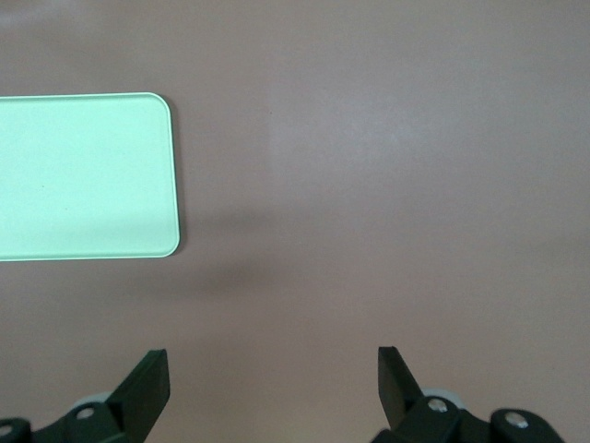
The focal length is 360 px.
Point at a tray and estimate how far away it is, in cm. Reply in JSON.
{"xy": [88, 185], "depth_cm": 58.5}
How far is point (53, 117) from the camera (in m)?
0.569
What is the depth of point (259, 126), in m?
0.572
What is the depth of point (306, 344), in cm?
62.9
